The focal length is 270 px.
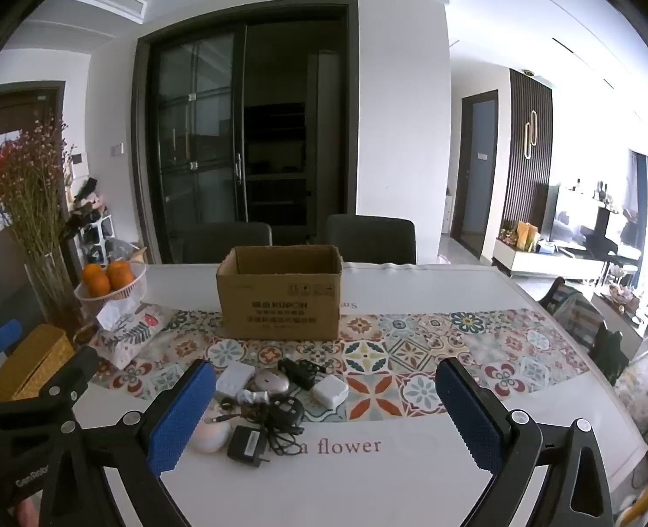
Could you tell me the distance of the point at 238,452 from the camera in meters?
0.270

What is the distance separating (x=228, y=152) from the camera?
1.611 metres

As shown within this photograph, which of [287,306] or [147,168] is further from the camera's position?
[147,168]

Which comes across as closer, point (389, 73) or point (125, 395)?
point (125, 395)

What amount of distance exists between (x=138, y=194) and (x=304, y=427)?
1975mm

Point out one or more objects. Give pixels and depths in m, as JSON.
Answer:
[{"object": "black power adapter", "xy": [246, 445], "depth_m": 0.280}, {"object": "open cardboard box", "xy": [279, 296], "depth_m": 0.478}, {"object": "white flat box", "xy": [234, 375], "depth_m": 0.413}, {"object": "white mouse", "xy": [271, 380], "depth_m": 0.393}, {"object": "white charger", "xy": [329, 391], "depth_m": 0.377}, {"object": "patterned runner", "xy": [407, 358], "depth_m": 0.478}]

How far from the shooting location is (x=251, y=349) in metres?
0.501

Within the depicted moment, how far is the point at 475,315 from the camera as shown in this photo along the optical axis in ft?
1.995

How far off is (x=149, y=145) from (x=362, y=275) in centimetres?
183.4

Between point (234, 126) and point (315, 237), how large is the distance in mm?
999

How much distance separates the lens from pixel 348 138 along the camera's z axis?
1.499 metres

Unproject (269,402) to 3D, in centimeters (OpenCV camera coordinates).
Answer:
(-8.6, 21.6, 37.1)

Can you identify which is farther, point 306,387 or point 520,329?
point 520,329

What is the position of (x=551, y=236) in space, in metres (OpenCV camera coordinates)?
(2.780, -0.403, 2.378)

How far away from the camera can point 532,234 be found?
2.081 meters

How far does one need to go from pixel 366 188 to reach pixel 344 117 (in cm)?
53.2

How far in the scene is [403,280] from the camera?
0.786 metres

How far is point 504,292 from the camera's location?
71.5 cm
